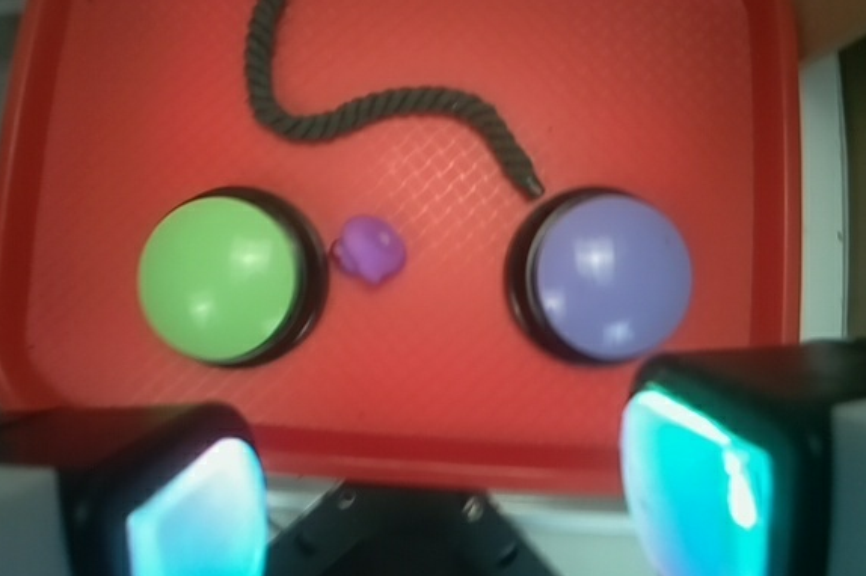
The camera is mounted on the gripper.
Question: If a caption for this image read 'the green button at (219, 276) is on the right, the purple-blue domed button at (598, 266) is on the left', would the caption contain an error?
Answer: Yes.

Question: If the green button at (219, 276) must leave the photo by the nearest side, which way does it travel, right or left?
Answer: Left.

